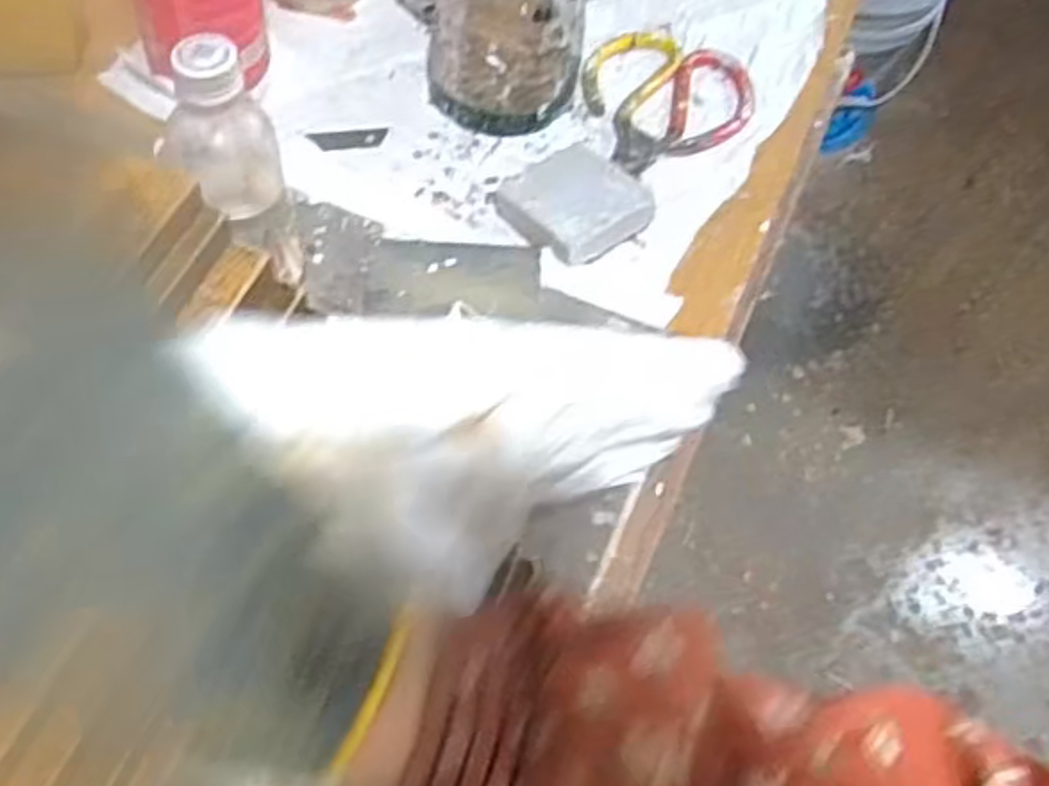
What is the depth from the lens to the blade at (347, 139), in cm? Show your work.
Edges: (307, 139), (389, 132)
Real size across the line of sight: about 5.4 cm
Size in pixels = sqrt((389 - 307)^2 + (139 - 132)^2) = 82 px
Focal length: about 1020 px
Depth = focal length * real size / size in pixels = 1020 * 5.4 / 82 = 67.2 cm
